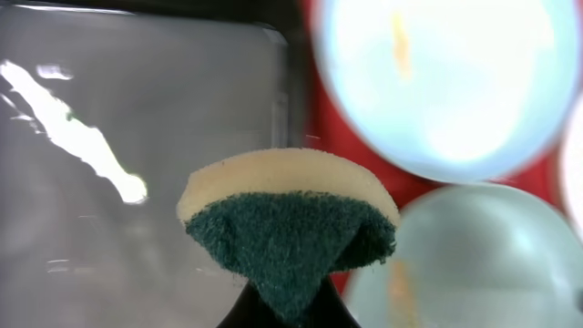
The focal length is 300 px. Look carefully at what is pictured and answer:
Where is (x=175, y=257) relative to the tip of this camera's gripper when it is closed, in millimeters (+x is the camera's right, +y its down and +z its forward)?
(-68, 21, 79)

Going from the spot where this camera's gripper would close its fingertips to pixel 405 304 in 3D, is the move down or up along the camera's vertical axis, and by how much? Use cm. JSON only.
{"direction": "down", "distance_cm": 5.9}

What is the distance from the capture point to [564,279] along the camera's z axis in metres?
0.21

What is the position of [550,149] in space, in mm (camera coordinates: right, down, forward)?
(189, -11, 214)

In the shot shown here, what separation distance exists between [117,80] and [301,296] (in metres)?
0.17

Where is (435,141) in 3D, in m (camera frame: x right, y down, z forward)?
(0.098, -0.016, 0.201)

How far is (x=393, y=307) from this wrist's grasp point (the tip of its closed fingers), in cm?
13.3

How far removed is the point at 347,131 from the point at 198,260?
12.2 centimetres

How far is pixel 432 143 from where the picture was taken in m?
0.20

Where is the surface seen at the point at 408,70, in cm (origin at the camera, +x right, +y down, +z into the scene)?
(7.8, -6.3, 19.9)

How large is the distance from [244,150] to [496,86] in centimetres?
18.4

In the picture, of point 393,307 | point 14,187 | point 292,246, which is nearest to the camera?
point 292,246

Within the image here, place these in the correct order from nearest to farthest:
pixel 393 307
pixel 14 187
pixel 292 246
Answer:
pixel 292 246
pixel 14 187
pixel 393 307

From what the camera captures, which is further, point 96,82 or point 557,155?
point 557,155

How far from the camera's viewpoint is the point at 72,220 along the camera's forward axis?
166mm

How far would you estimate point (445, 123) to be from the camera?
7.97 inches

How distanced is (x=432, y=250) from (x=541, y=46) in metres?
0.17

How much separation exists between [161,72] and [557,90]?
0.894ft

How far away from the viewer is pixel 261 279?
0.223 feet

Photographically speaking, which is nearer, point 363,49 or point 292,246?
point 292,246

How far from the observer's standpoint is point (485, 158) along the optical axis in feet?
0.68

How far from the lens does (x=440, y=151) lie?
0.661 feet

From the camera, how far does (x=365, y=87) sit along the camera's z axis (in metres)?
0.19

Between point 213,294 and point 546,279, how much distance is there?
0.23 metres

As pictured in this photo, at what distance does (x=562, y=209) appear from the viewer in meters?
0.21

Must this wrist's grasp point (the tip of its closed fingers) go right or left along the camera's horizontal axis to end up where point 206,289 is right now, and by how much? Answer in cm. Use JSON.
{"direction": "left", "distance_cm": 5.1}
